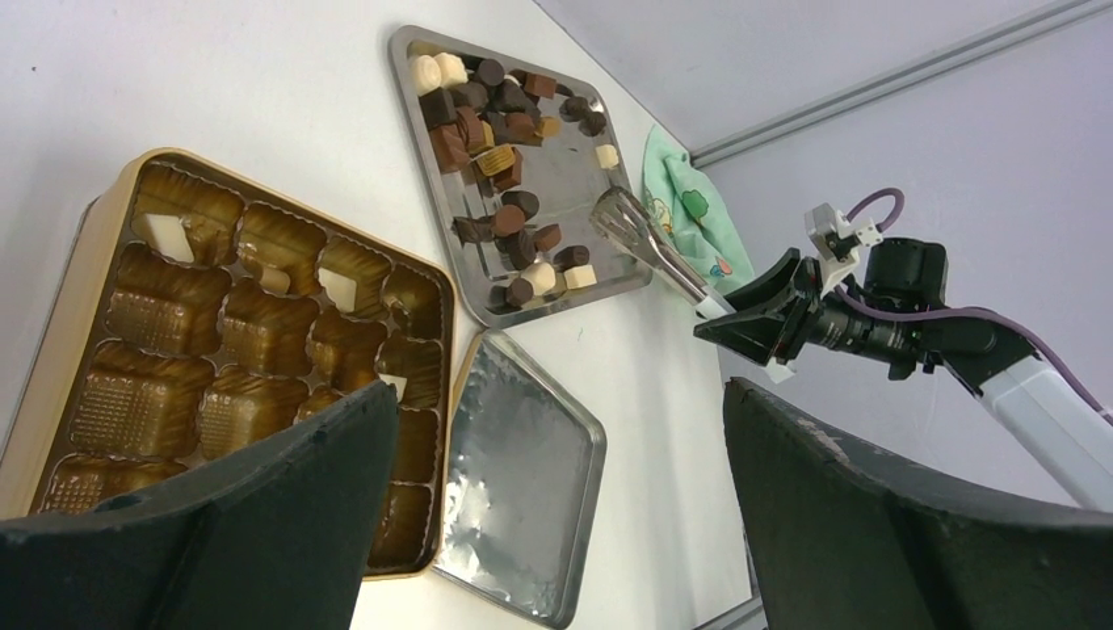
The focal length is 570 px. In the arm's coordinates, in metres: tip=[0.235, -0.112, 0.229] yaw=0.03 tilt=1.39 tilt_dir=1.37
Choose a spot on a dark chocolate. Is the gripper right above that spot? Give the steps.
Dark chocolate: at (439, 108)
Going straight down, the gripper lands at: (200, 465)
Offset right in the image ≈ 0.102 m
Offset up in the image ≈ 0.287 m
Image right, in the arm's axes = (cos(yaw), sin(yaw)) = (cos(0.03), sin(0.03)) = (1.000, 0.030)
Image up, in the arm's axes = (-sin(yaw), cos(yaw)) = (-0.030, 1.000)
Move = offset right * image right + offset up * image up = 0.102 * (1.000, 0.030) + 0.287 * (-0.030, 1.000) = (0.093, 0.290) m
New position = tip + move = (0.235, -0.112) + (0.093, 0.290) = (0.328, 0.178) m
Length of the move = sqrt(0.093^2 + 0.290^2) = 0.305 m
Lined up (within 0.02 m)? 0.305 >= 0.02, so no
